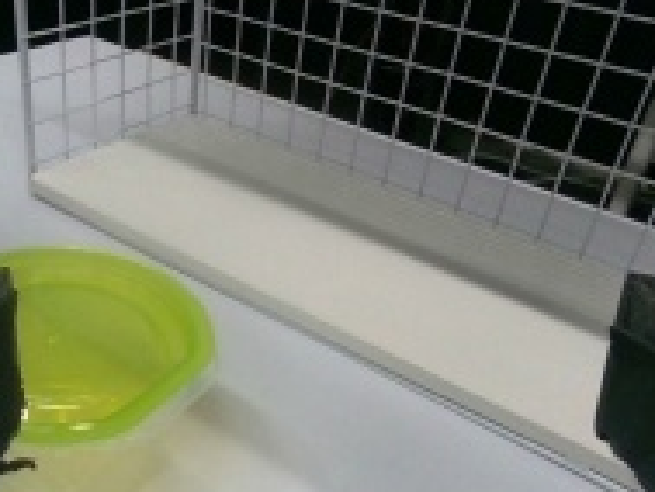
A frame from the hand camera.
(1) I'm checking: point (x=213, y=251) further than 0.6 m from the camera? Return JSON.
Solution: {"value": false}
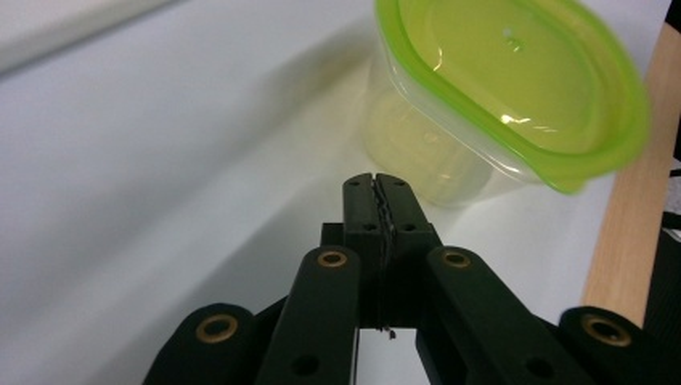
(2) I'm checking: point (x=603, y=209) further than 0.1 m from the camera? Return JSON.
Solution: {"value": true}
